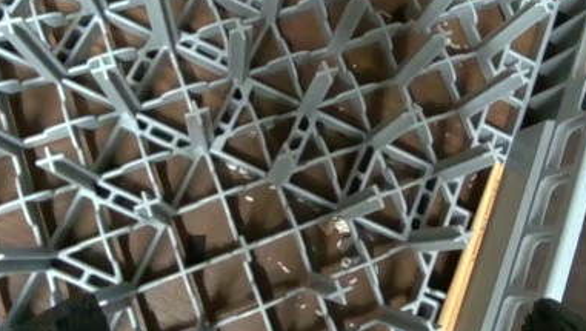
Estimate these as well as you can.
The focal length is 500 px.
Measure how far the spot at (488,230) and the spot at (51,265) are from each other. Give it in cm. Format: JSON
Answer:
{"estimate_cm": 28.6}
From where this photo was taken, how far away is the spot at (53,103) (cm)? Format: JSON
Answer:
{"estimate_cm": 33.9}
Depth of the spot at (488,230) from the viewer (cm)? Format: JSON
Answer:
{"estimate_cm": 34.2}
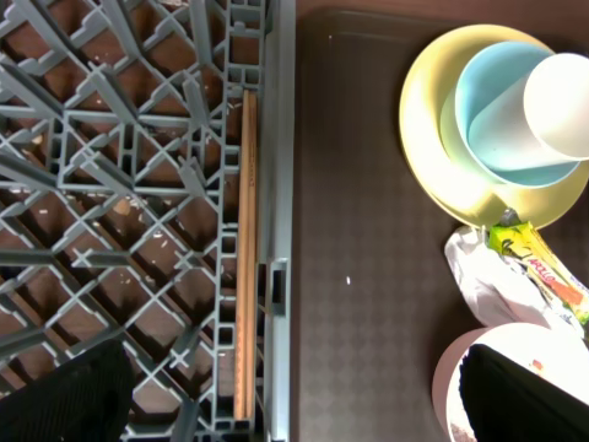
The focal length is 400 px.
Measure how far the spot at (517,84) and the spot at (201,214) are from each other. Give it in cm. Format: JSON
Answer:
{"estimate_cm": 24.9}
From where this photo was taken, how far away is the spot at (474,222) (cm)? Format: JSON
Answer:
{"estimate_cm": 33.5}
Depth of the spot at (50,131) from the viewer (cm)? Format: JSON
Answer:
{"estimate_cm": 28.7}
